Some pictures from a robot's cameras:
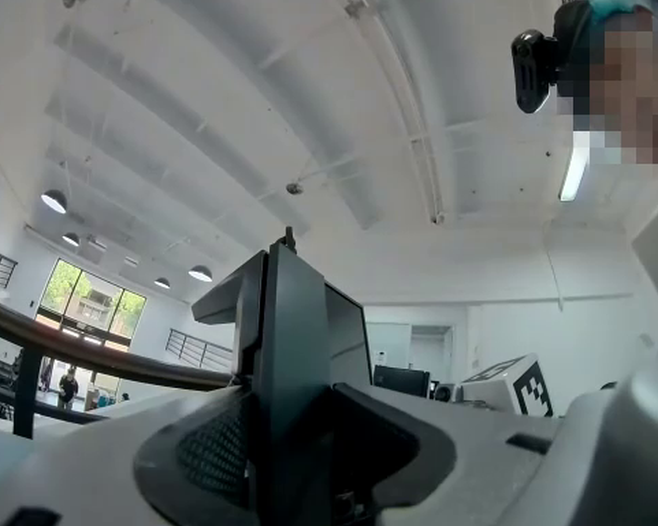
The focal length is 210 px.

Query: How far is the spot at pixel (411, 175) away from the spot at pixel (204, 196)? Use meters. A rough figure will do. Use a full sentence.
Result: The segment joining the spot at pixel (411, 175) and the spot at pixel (204, 196) has a length of 3.8m.
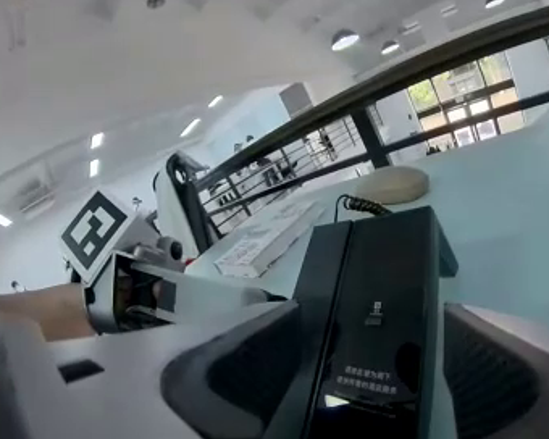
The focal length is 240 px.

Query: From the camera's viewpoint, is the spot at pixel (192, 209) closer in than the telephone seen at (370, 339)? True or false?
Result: false
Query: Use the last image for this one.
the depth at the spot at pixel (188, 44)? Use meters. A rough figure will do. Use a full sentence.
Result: The estimated depth of the spot at pixel (188, 44) from the camera is 3.6m.
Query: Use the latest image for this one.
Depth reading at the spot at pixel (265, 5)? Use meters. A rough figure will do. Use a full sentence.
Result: Along the camera's viewing axis, the spot at pixel (265, 5) is 3.7m out.
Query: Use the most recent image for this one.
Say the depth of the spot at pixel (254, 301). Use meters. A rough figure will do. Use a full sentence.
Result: The spot at pixel (254, 301) has a depth from the camera of 0.2m.
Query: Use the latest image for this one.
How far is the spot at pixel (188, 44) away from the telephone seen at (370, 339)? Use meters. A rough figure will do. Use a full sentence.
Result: Between the spot at pixel (188, 44) and the telephone seen at (370, 339), the distance is 4.8m.
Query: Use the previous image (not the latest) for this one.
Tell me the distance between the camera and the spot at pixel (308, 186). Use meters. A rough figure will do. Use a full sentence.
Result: The spot at pixel (308, 186) lies at roughly 3.4m from the camera.
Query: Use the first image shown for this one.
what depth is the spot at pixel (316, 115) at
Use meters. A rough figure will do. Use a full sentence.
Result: From where the picture was taken, the spot at pixel (316, 115) is about 2.3m away.
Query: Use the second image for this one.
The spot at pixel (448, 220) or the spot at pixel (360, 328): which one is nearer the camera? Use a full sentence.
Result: Between the spot at pixel (448, 220) and the spot at pixel (360, 328), the one more in the foreground is the spot at pixel (360, 328).
